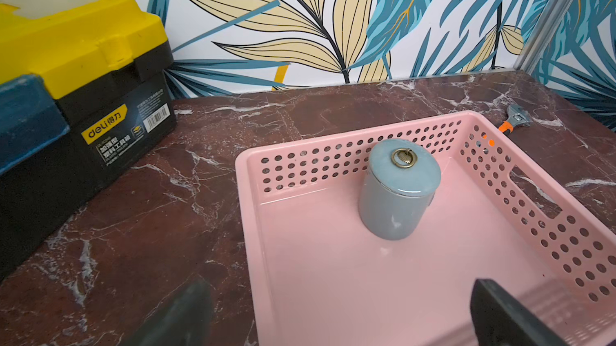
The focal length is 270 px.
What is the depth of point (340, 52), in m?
0.57
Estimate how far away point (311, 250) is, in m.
0.31
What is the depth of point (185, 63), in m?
0.47
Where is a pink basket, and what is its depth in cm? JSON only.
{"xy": [361, 302], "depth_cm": 27.5}
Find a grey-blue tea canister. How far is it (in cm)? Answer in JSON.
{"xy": [402, 180], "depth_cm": 27.8}
